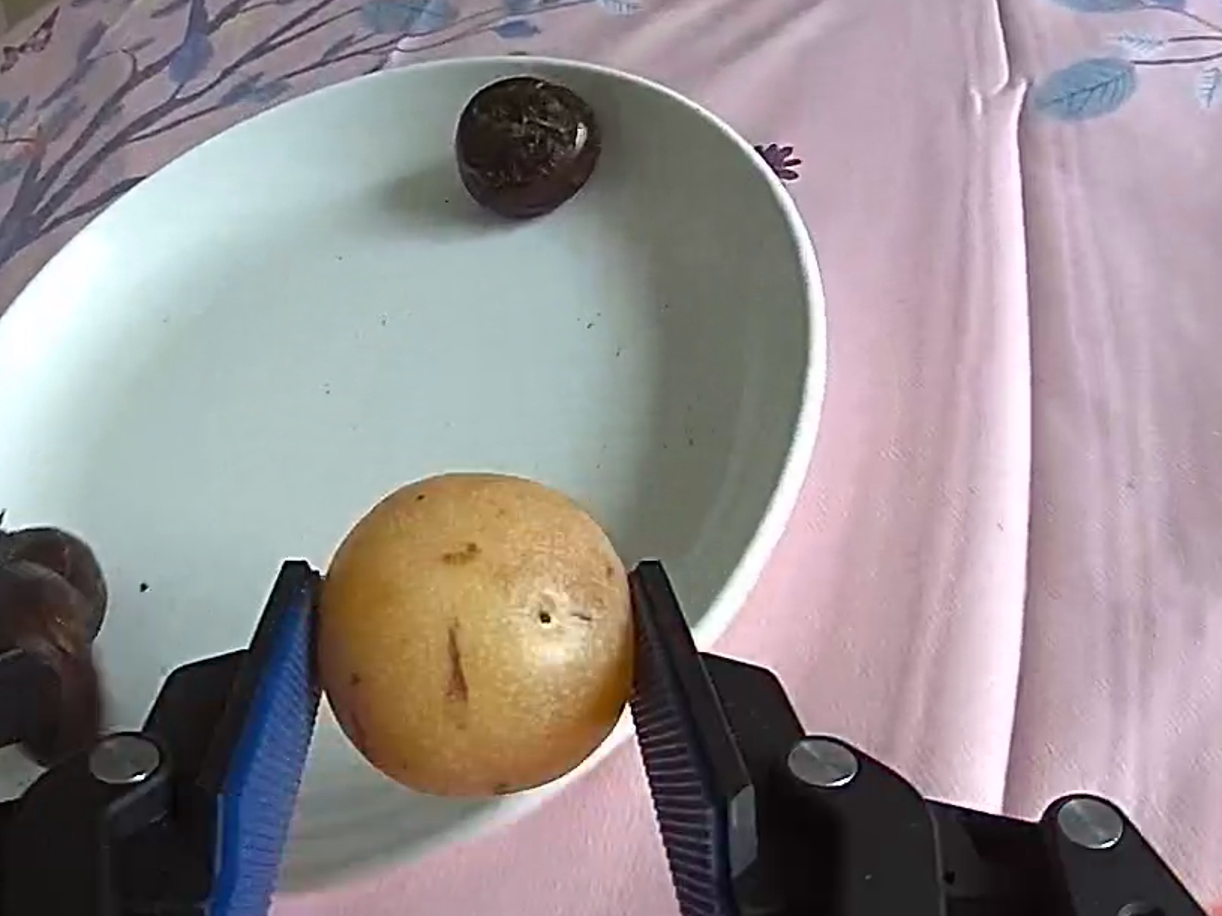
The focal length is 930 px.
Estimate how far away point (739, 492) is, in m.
0.17
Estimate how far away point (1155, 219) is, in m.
0.20
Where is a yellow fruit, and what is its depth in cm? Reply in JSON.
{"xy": [476, 652], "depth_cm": 9.8}
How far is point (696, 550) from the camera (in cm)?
16.9
